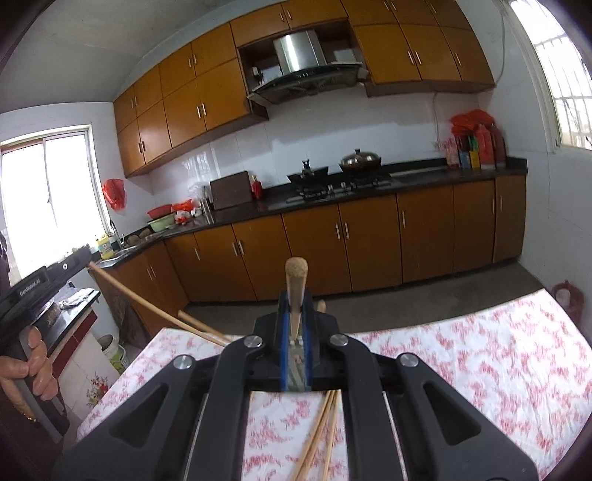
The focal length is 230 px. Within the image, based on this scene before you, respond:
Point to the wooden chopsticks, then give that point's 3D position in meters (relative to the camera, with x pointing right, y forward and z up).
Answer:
(318, 433), at (0.038, 0.266, -0.307)

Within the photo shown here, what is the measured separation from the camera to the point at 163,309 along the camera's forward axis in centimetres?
161.4

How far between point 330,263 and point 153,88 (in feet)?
7.27

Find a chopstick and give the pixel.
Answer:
(296, 276)

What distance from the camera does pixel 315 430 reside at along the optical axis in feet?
0.89

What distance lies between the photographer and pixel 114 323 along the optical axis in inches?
60.38

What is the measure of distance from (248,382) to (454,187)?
60.33 inches

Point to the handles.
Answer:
(24,388)

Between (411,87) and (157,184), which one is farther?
(157,184)

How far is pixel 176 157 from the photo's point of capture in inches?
79.89

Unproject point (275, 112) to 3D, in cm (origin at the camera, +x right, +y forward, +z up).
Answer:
(-16.6, 172.3, 110.6)

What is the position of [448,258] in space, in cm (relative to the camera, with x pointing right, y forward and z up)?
(106.1, 131.7, -11.6)

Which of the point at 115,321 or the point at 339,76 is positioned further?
the point at 115,321

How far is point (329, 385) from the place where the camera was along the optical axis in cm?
6.7

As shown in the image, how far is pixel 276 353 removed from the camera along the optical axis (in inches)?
2.97

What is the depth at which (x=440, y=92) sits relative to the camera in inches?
52.20

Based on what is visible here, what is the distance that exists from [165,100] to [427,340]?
230.9 centimetres

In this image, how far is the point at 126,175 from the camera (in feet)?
6.04

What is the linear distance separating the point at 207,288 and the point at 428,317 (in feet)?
5.60

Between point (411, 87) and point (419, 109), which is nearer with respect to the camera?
point (411, 87)
